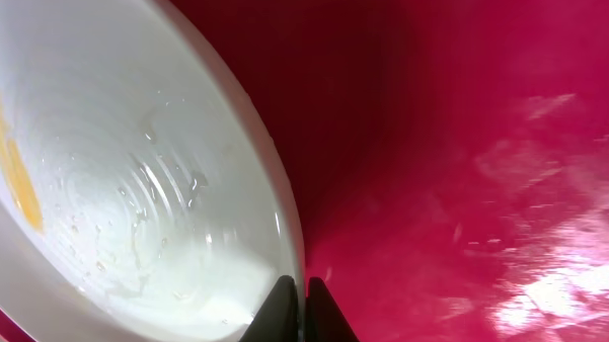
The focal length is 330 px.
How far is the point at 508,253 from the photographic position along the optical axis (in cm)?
8.3

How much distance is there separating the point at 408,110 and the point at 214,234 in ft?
0.259

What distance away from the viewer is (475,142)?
7.5 centimetres

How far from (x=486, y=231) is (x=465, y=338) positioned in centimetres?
3.8

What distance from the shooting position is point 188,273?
0.131m

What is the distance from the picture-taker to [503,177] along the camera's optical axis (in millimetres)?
76

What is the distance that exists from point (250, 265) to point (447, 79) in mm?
86

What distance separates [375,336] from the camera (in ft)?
0.363

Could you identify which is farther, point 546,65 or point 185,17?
point 185,17

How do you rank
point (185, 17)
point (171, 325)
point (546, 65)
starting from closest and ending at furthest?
point (546, 65) < point (185, 17) < point (171, 325)

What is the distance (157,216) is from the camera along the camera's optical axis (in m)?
0.124

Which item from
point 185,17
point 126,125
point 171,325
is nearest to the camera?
point 185,17

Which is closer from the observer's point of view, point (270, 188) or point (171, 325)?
point (270, 188)

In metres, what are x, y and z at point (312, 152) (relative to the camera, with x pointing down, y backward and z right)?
(-0.005, -0.091, 0.002)

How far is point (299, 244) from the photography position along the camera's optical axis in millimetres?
105

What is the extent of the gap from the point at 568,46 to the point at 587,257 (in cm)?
4.9

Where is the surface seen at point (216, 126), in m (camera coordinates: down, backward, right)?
(-0.013, -0.099, -0.027)

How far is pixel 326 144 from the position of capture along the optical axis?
0.088 m

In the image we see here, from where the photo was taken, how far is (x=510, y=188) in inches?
3.02

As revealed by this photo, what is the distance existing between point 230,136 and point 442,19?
63 millimetres

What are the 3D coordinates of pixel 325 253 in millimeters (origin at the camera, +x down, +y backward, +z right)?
(26, -104, 7)

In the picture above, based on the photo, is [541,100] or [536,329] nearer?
[541,100]
